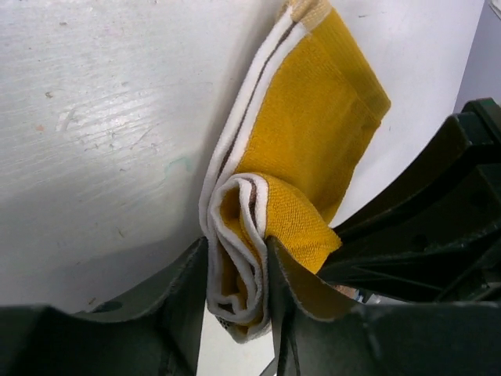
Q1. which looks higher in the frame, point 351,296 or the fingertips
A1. the fingertips

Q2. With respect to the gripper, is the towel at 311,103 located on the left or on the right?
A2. right

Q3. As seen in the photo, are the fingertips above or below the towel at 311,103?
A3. below

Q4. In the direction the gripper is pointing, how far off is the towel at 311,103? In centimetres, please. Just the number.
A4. 6.8

